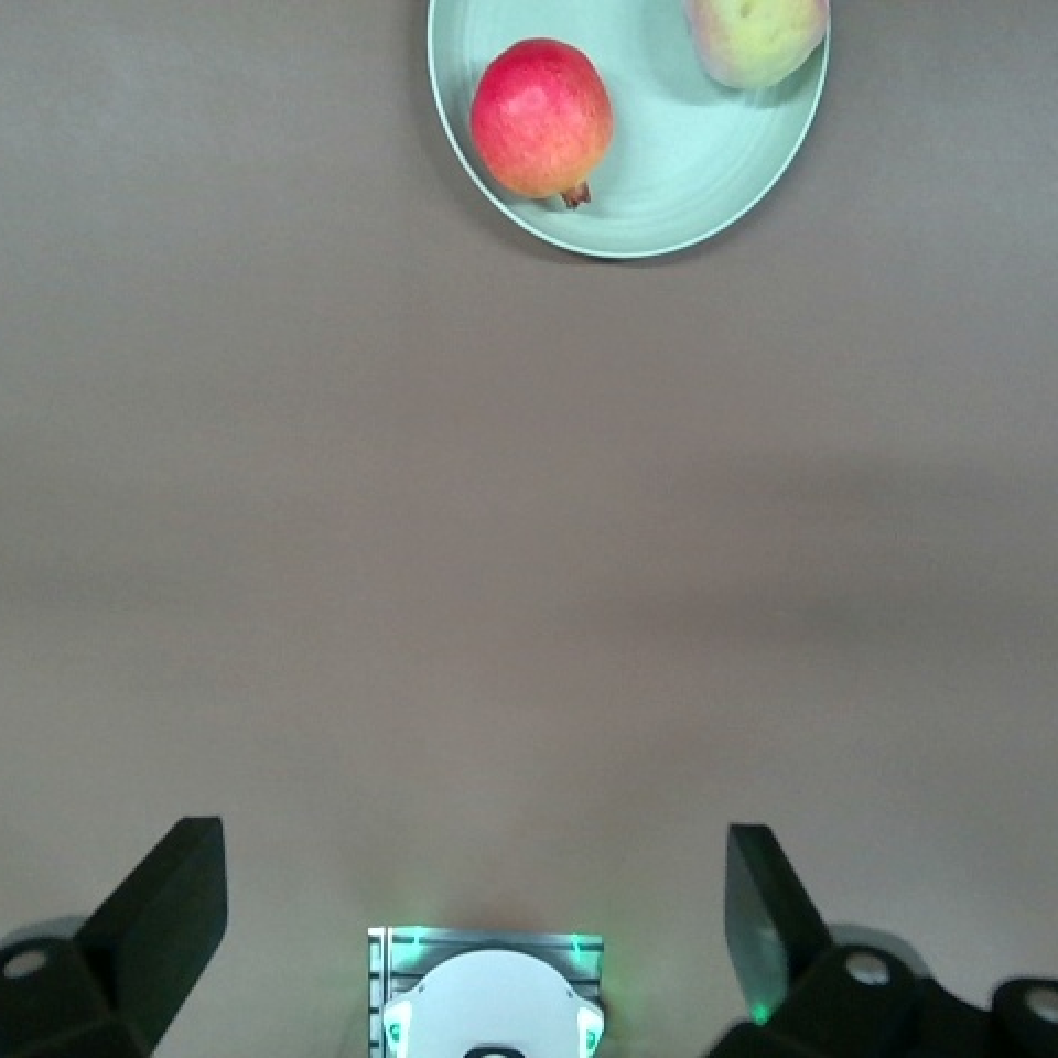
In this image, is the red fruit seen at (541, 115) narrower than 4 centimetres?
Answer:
no
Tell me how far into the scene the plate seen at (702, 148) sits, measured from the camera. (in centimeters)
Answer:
about 51.1 centimetres
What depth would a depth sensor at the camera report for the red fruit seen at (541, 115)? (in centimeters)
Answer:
about 44.1 centimetres
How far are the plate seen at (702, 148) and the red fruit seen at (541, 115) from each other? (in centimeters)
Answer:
about 12.0 centimetres
